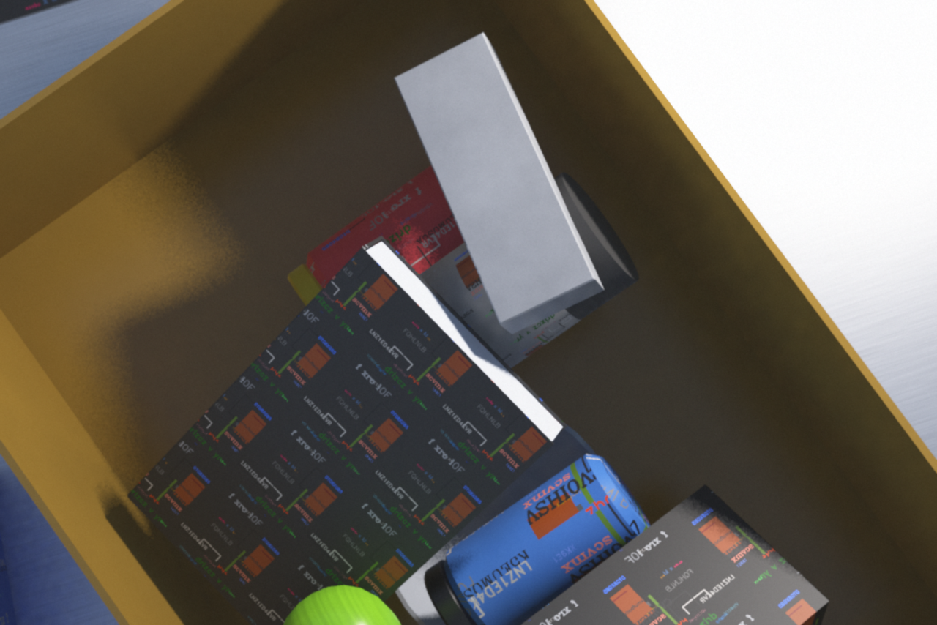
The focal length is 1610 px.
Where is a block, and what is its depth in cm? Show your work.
Location: (498, 184)
Endpoints: (437, 55), (554, 312)
Span in pixels = √((554 - 437)² + (312 - 55)²) = 282 px
True span ≈ 16.1 cm
Distance from the camera = focal length × true span / span in pixels = 1610 × 16.1 / 282 = 91.9 cm
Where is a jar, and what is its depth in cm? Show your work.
Location: (536, 547)
Endpoints: (441, 617), (627, 487)
Span in pixels = √((627 - 441)² + (617 - 487)²) = 227 px
True span ≈ 13.3 cm
Distance from the camera = focal length × true span / span in pixels = 1610 × 13.3 / 227 = 94.3 cm
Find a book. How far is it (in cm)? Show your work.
Location: (347, 446)
Endpoints: (212, 584), (473, 330)
Span in pixels = √((473 - 212)² + (584 - 330)²) = 364 px
True span ≈ 21.9 cm
Distance from the camera = focal length × true span / span in pixels = 1610 × 21.9 / 364 = 96.9 cm
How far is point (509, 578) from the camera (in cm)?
93.9
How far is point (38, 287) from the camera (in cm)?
108.0
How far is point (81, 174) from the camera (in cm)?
103.3
